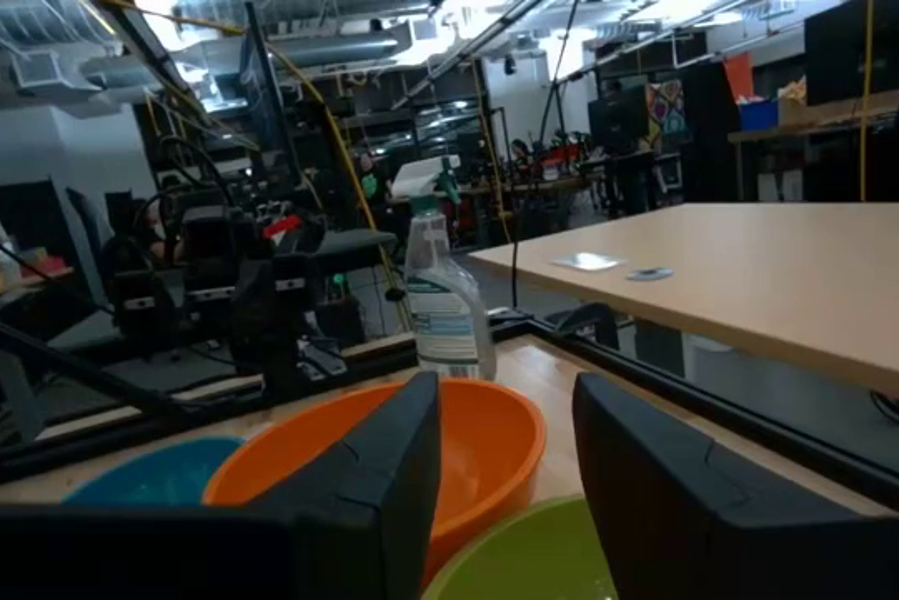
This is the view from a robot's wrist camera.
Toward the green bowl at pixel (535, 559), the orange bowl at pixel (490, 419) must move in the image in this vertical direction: down.
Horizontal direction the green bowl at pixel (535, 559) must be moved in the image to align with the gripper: left.
